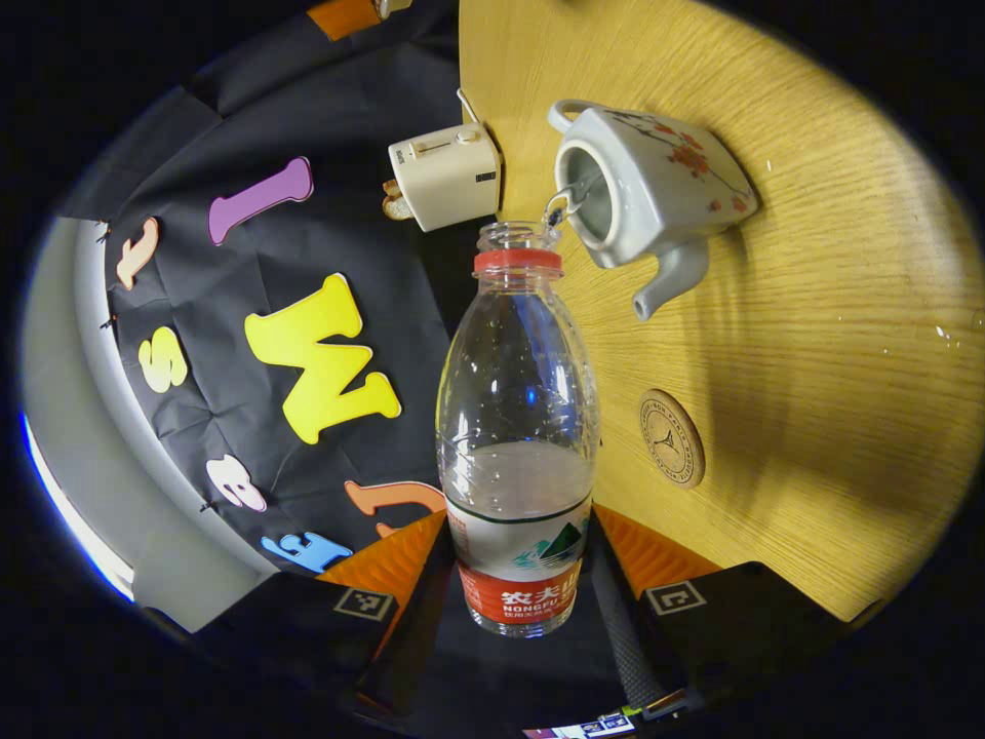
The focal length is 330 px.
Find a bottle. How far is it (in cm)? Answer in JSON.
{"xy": [517, 391], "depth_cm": 9.4}
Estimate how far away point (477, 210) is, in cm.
44.0
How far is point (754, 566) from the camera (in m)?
0.061
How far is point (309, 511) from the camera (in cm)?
64.9
